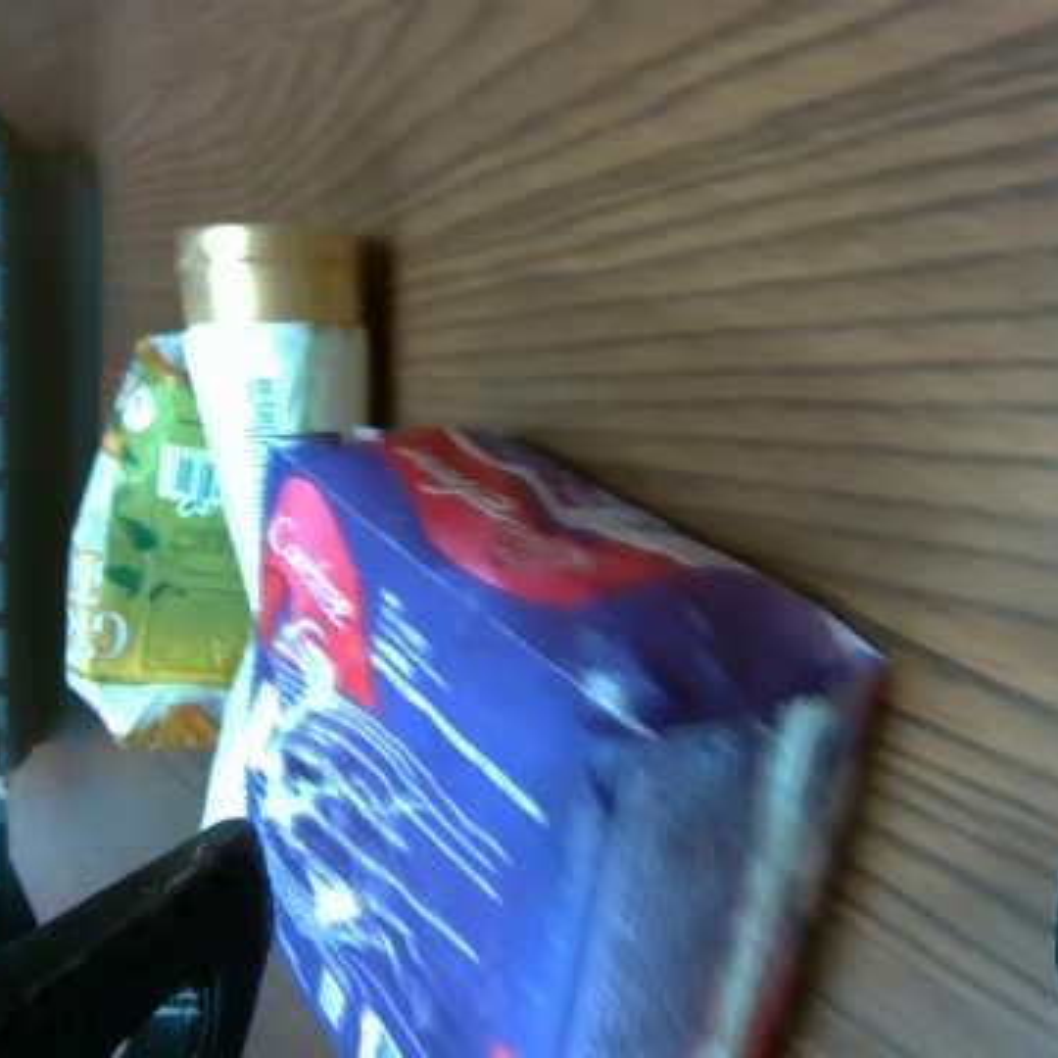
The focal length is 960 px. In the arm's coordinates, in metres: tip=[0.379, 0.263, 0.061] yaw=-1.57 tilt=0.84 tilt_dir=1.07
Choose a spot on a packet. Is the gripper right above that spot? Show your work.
Packet: at (154, 586)
Going straight down, the gripper lands at: (985, 736)
Offset right in the picture ~ -0.267 m
Offset up in the picture ~ 0.000 m
Picture right, in the arm's axes = (cos(yaw), sin(yaw)) = (cos(-1.57), sin(-1.57)) = (0.001, -1.000)
Picture up, in the arm's axes = (-sin(yaw), cos(yaw)) = (1.000, 0.001)
Move = offset right * picture right + offset up * picture up = -0.267 * (0.001, -1.000) + 0.000 * (1.000, 0.001) = (0.000, 0.267) m
Target = tip + move = (0.379, 0.263) + (0.000, 0.267) = (0.379, 0.530) m
Distance to move = sqrt(0.000**2 + 0.267**2) = 0.267 m
Lined up (within 0.02 m)? 0.267 >= 0.02, so no
